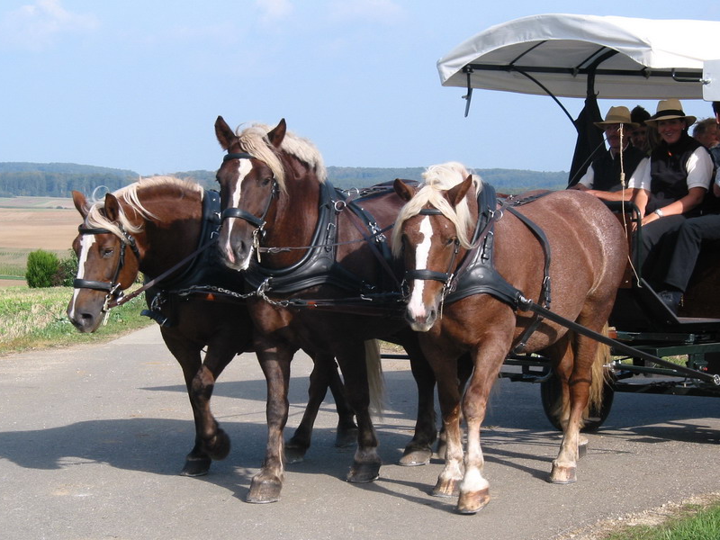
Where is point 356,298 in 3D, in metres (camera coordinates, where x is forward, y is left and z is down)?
(5.23, 0.02, 0.17)

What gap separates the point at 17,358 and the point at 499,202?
8.46m

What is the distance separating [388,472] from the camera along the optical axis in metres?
5.93

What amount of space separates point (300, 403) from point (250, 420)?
1120mm

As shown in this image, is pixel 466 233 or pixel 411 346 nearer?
pixel 466 233

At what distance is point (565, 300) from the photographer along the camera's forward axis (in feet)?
18.6

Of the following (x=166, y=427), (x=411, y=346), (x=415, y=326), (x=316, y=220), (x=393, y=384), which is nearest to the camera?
(x=415, y=326)

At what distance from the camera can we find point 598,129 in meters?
7.40

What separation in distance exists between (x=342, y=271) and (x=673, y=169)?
9.33ft

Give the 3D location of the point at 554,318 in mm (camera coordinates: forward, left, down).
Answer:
(5230, -1170, 289)

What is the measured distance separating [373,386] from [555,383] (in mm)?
1518

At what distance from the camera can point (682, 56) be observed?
5746mm

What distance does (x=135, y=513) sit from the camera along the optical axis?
497cm

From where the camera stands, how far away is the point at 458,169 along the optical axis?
16.8 ft

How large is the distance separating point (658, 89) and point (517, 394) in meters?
3.45

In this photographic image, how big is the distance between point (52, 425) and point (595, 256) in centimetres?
484

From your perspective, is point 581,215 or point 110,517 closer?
point 110,517

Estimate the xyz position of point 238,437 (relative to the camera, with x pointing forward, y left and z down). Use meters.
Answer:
(7.11, 1.00, 1.38)

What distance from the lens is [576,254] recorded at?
5.80 meters

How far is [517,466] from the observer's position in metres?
6.09

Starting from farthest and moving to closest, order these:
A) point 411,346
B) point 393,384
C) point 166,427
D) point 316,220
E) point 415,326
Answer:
point 393,384 → point 166,427 → point 411,346 → point 316,220 → point 415,326

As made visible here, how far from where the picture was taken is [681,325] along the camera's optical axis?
6.40 m
